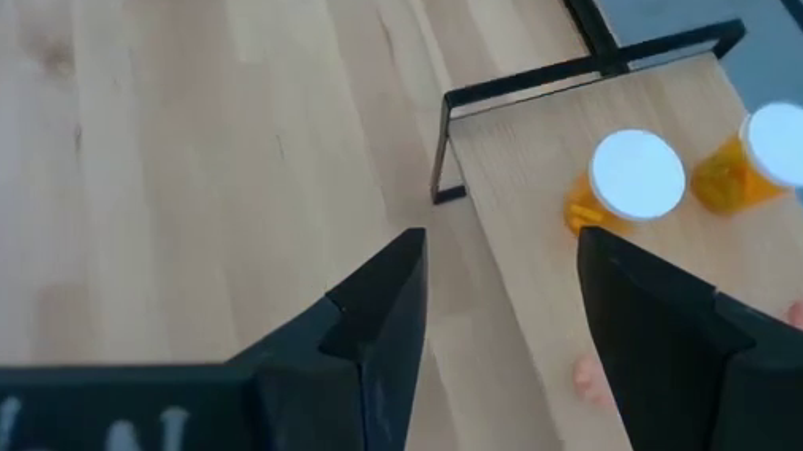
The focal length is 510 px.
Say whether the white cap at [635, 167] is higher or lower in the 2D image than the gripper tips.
Higher.

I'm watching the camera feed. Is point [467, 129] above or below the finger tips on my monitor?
Above.

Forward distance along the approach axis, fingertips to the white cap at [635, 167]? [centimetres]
13.5cm.

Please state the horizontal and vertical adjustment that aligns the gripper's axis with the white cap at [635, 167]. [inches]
Right by 2.8in / down by 1.3in.

